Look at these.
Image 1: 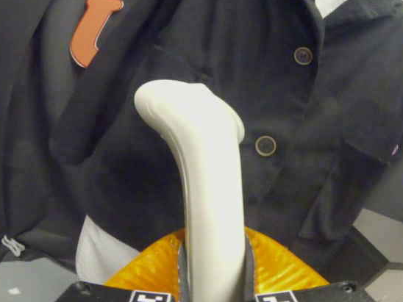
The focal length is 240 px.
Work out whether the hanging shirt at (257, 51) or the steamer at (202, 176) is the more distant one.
hanging shirt
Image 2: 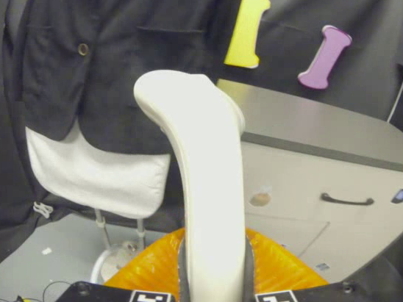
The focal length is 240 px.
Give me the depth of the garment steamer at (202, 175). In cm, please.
11.9
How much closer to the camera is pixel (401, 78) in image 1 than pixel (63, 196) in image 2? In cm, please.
22.7
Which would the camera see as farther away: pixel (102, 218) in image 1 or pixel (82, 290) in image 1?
pixel (102, 218) in image 1
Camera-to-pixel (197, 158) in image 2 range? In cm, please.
12.1
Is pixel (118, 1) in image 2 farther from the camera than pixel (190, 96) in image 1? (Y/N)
Y
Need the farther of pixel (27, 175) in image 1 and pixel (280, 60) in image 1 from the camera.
pixel (27, 175) in image 1
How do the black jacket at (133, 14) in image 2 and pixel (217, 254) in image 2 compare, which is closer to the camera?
pixel (217, 254) in image 2
